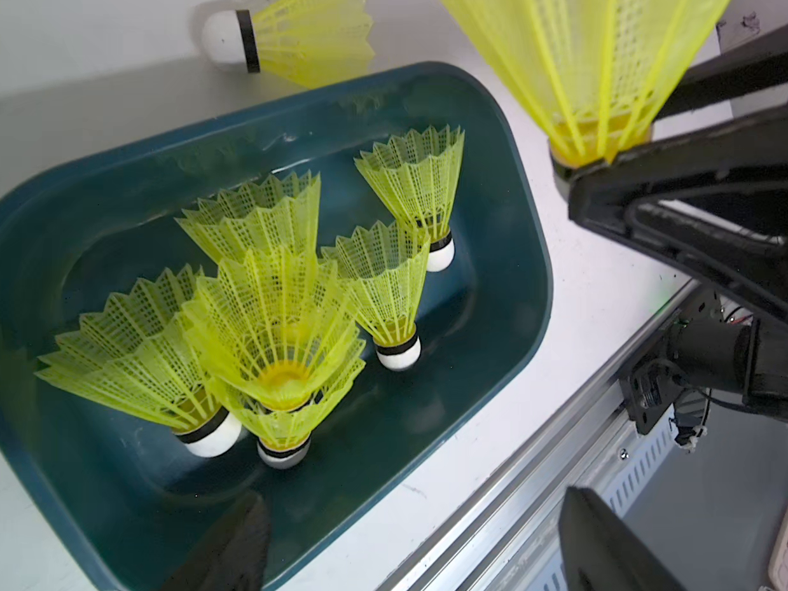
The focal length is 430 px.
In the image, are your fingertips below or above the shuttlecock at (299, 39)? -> below
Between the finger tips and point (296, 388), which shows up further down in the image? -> the finger tips
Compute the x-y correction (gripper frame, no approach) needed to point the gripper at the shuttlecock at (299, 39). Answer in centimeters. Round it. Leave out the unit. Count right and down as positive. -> [-6, -9]
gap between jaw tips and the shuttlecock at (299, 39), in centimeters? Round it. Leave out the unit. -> 20
